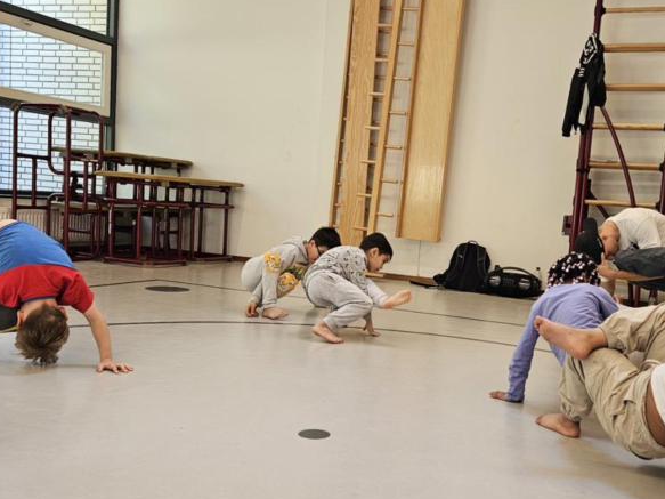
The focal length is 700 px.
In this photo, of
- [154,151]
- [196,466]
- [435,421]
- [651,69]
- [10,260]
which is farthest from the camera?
[154,151]

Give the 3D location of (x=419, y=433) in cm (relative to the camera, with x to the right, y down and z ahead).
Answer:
(26, 55, 204)

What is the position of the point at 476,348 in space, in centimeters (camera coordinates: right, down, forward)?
(73, 50, 344)

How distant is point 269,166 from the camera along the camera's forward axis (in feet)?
23.3

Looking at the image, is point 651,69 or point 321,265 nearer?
point 321,265

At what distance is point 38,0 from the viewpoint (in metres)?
7.52

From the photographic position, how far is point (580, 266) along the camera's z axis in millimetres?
2739

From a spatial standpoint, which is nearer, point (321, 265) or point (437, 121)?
point (321, 265)

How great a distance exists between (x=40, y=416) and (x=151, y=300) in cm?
225

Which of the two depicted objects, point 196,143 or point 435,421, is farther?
point 196,143

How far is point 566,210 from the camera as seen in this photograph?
5.82 metres

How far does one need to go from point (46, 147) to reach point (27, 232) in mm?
5235

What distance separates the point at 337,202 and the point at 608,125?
102 inches

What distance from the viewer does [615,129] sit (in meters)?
5.53

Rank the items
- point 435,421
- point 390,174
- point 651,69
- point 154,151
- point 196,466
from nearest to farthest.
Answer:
point 196,466
point 435,421
point 651,69
point 390,174
point 154,151

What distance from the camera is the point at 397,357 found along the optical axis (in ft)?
10.2

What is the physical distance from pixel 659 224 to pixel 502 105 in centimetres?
241

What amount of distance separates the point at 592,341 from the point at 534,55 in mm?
4582

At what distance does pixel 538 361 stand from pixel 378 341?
805 mm

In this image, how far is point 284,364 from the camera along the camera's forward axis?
2.87 m

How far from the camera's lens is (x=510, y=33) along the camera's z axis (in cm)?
604

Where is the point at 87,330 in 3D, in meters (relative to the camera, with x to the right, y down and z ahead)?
(-1.14, 0.38, 3.43)

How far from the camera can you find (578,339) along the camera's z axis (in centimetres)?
193
